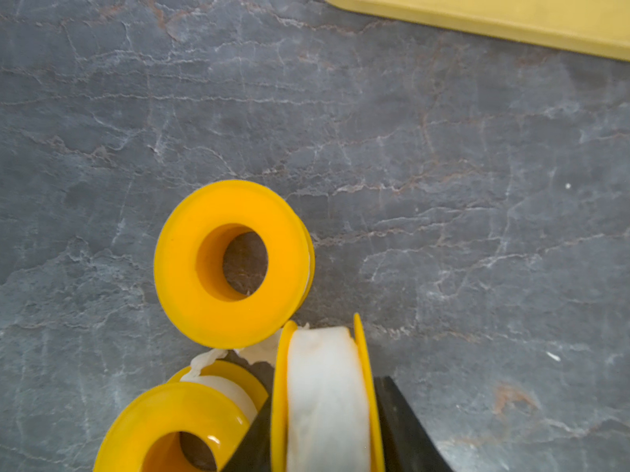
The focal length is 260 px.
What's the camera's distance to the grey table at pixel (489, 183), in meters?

0.117 meters.

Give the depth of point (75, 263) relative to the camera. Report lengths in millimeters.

132 millimeters.

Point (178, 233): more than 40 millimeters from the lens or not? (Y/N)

Y.

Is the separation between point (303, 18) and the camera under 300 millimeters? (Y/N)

Y.

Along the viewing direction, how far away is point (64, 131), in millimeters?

140 millimeters.

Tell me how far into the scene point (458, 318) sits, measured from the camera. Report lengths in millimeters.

113 millimeters.

